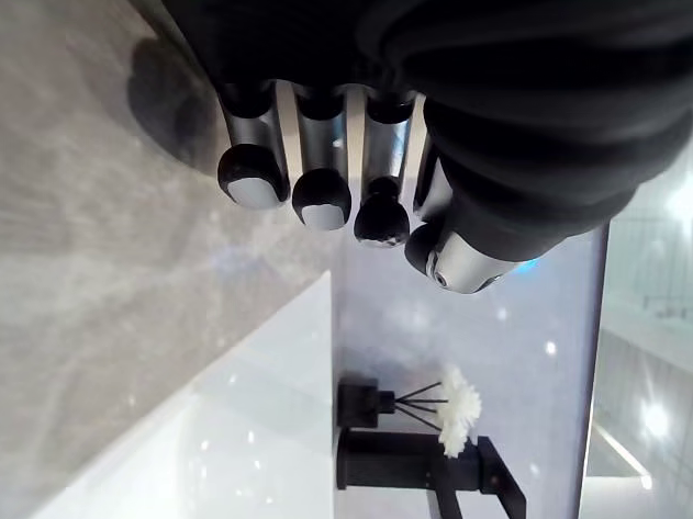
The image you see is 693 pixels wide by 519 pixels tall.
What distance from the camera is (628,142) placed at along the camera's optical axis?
4.2cm

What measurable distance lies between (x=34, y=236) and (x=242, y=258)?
92 millimetres

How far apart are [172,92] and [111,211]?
37 mm

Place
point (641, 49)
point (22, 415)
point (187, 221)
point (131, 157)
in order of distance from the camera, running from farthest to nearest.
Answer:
point (187, 221), point (131, 157), point (22, 415), point (641, 49)

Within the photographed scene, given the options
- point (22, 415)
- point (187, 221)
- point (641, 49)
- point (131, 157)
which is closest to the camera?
point (641, 49)

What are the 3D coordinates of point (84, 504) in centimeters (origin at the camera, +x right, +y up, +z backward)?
(-12.3, -11.5, -15.3)

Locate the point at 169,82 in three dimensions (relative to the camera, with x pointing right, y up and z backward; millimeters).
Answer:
(-48, 48, -93)

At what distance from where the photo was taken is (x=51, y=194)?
0.219ft

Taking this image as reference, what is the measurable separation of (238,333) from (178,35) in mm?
131

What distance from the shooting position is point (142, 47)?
0.082 m

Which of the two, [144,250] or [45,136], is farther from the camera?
[144,250]

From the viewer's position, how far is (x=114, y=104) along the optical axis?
7.9 cm

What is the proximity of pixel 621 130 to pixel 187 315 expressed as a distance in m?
0.131

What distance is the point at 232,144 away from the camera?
0.096m

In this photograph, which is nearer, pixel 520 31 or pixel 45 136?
pixel 520 31

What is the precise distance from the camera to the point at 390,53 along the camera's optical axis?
0.057 meters

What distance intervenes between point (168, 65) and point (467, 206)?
0.280 feet

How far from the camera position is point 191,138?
106 mm

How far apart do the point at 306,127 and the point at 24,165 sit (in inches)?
2.39

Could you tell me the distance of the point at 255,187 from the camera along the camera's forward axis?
0.092 m

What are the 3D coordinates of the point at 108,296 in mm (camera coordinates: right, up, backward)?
(-55, -9, -78)

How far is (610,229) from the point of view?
13.91 inches
